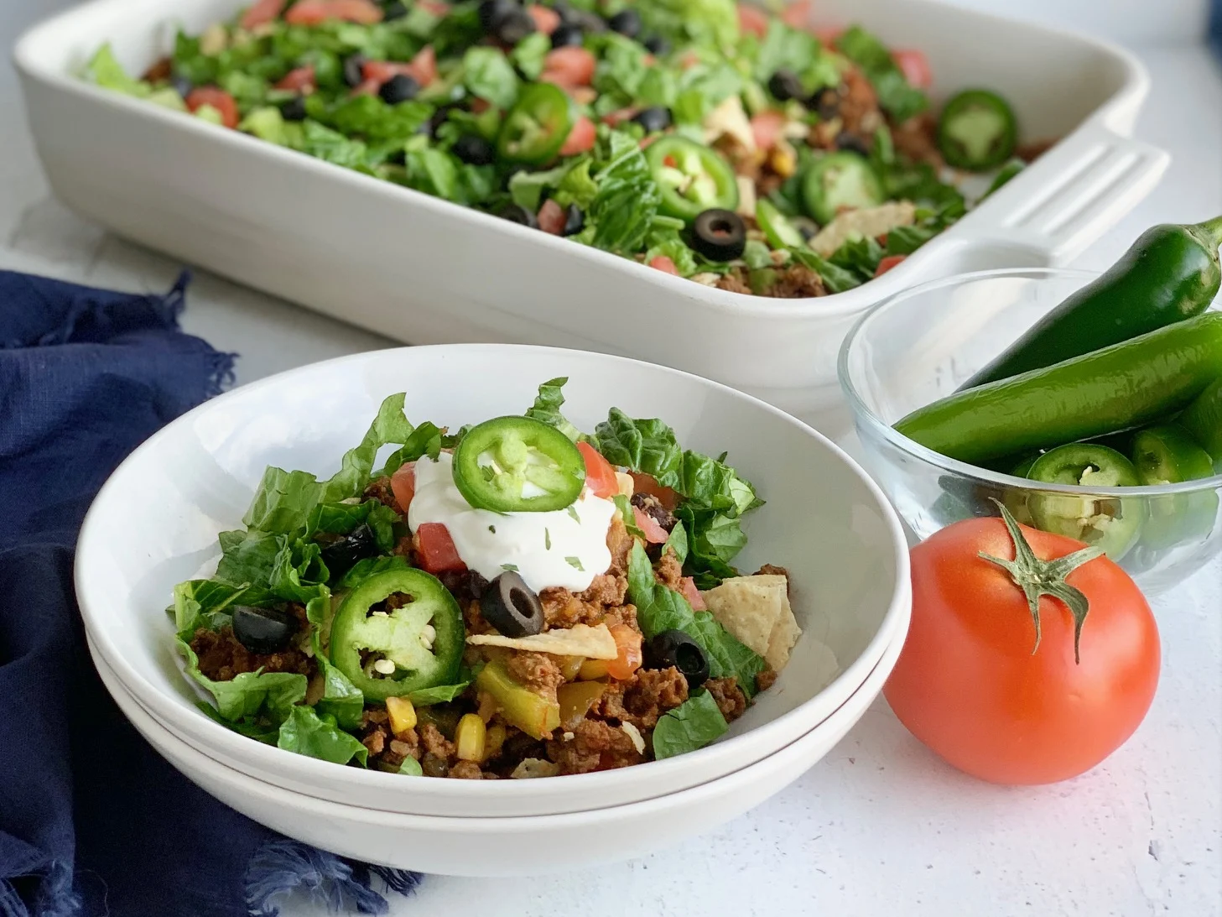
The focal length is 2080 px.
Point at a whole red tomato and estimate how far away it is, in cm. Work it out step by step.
Pixel: (1001, 668)
Opposite edges: (913, 599), (1138, 724)
Span in the image = sqrt((1138 - 913)^2 + (724 - 599)^2) = 257 px
Real span: about 6.7 cm
Distance from the camera = focal length * real span / span in the image = 2080 * 6.7 / 257 = 54.2 cm
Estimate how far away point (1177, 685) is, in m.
0.606
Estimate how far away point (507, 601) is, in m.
0.512
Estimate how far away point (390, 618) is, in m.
0.518
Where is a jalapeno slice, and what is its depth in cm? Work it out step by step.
Pixel: (397, 635)
Opposite edges: (330, 655), (461, 614)
Span in the image = sqrt((461 - 330)^2 + (655 - 614)^2) = 137 px
Real span: about 3.4 cm
Distance from the camera = focal length * real span / span in the image = 2080 * 3.4 / 137 = 51.6 cm
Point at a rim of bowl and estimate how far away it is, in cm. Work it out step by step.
Pixel: (489, 790)
Opposite edges: (85, 619), (904, 570)
Span in the image = sqrt((904 - 85)^2 + (619 - 570)^2) = 820 px
Real span: about 19.3 cm
Distance from the camera = focal length * real span / span in the image = 2080 * 19.3 / 820 = 49.0 cm
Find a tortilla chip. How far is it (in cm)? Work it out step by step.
Pixel: (558, 642)
Opposite edges: (467, 639), (615, 643)
Span in the image = sqrt((615 - 467)^2 + (643 - 639)^2) = 148 px
Real span: about 3.7 cm
Distance from the camera = focal length * real span / span in the image = 2080 * 3.7 / 148 = 52.0 cm
